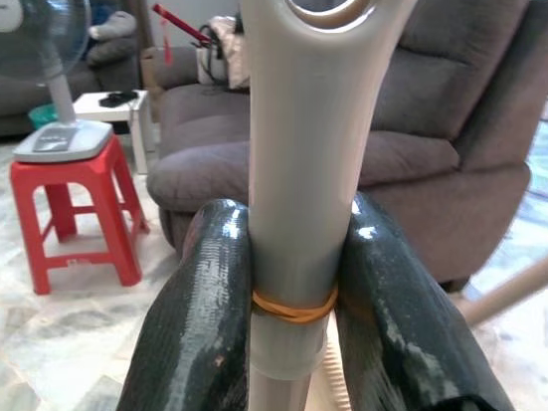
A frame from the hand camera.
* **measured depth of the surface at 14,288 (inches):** 48.8
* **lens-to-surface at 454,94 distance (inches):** 32.9
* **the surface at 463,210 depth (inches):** 36.8
